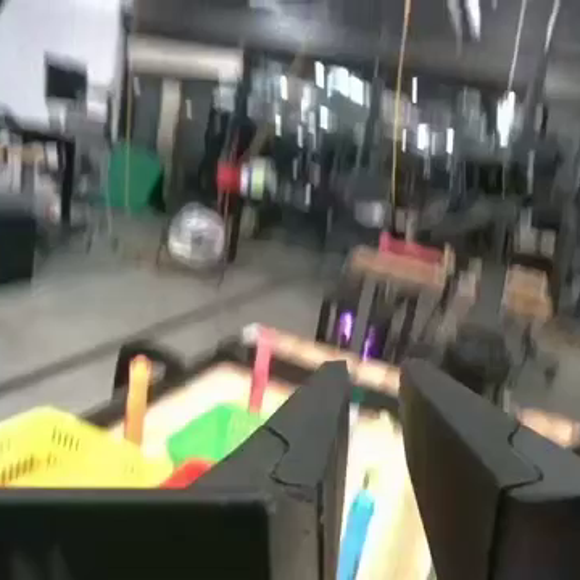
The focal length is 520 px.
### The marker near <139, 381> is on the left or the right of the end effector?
left

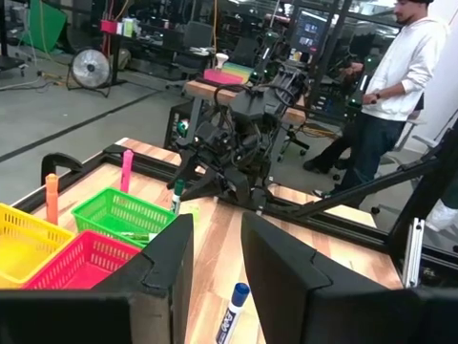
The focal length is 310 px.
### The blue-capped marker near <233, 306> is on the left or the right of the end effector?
right

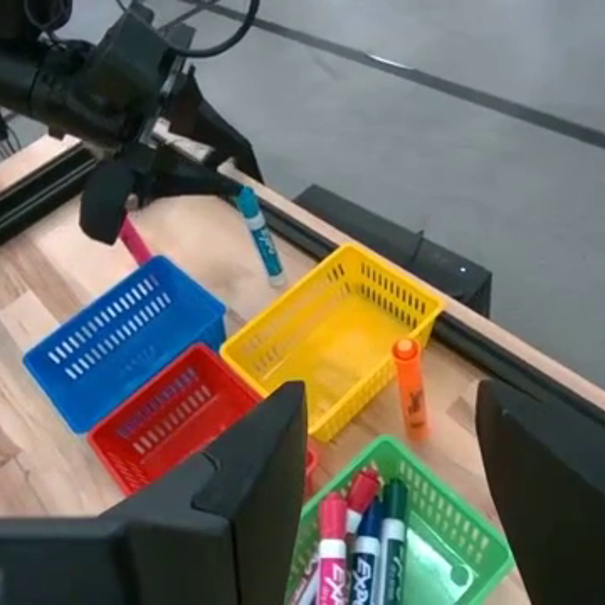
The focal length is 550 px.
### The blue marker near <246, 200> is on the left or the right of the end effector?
left

